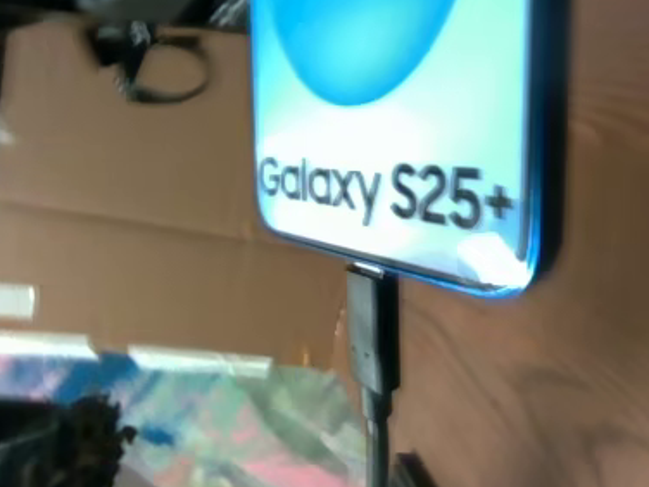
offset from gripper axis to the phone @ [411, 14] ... 0.6 centimetres to the right / 6.4 centimetres up
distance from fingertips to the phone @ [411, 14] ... 6.7 centimetres
